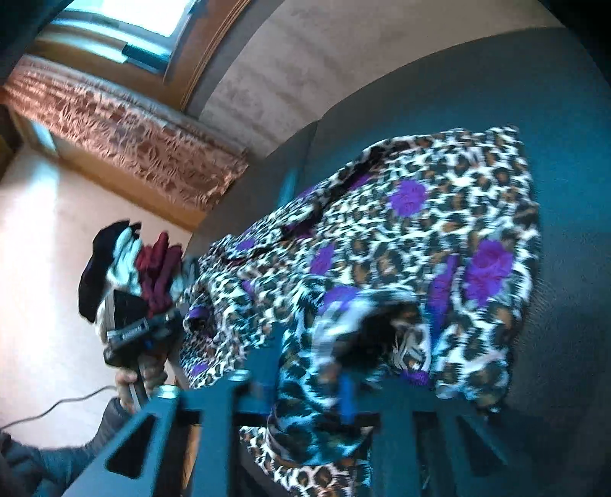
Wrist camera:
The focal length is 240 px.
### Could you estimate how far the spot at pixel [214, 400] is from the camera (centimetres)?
6.7 centimetres

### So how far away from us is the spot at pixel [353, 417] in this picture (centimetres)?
6.6 centimetres

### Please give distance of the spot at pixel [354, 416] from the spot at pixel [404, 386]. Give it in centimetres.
2.3 centimetres

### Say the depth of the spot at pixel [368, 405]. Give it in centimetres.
6.9 centimetres

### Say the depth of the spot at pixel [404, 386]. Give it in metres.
0.075 metres

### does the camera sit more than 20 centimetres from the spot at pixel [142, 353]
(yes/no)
Yes

